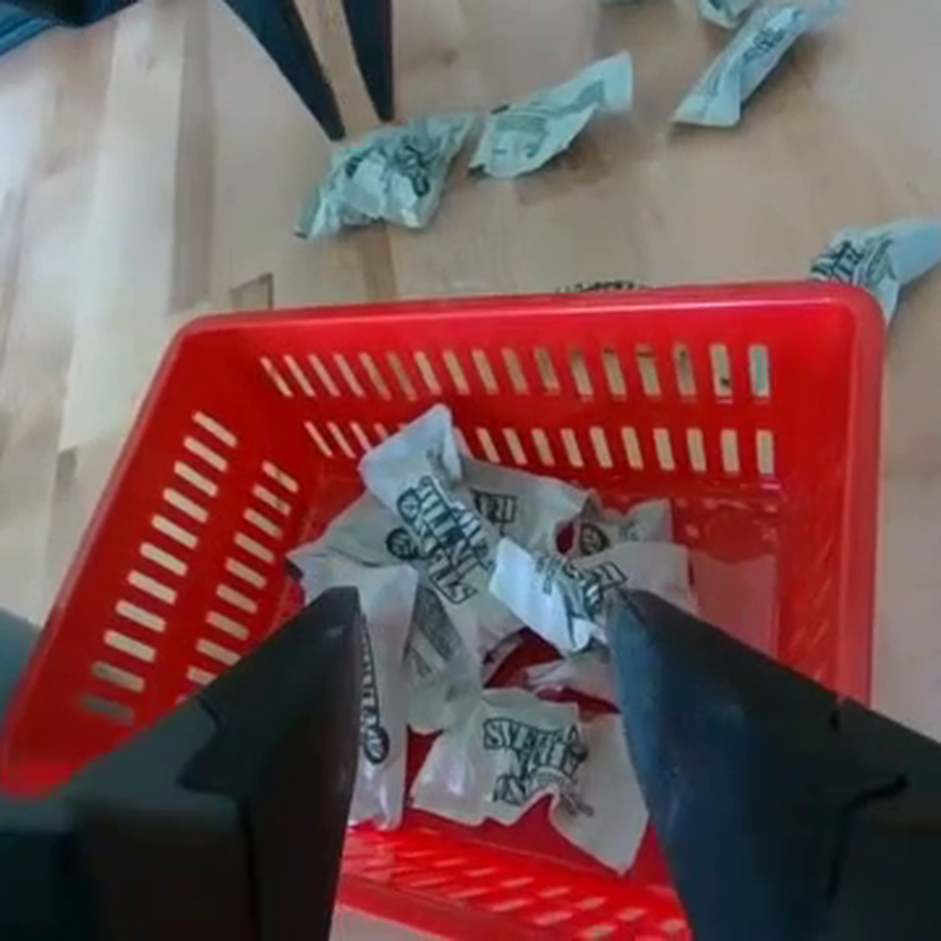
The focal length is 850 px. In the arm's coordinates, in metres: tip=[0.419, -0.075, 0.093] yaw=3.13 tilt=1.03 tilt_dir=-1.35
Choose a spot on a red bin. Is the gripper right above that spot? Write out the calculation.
Red bin: at (798, 330)
Going straight down, the gripper lands at: (599, 782)
Error right in the picture ~ 0.051 m
Error up in the picture ~ 0.058 m
Picture right, in the arm's axes = (cos(yaw), sin(yaw)) = (cos(3.13), sin(3.13)) = (-1.000, 0.012)
Picture up, in the arm's axes = (-sin(yaw), cos(yaw)) = (-0.012, -1.000)
Move = error right * picture right + error up * picture up = 0.051 * (-1.000, 0.012) + 0.058 * (-0.012, -1.000) = (-0.052, -0.057) m
Goal = tip + move = (0.419, -0.075) + (-0.052, -0.057) = (0.367, -0.132) m
Distance to move = sqrt((-0.052)**2 + (-0.057)**2) = 0.077 m
Lined up (within 0.02 m)? 0.077 >= 0.02, so no
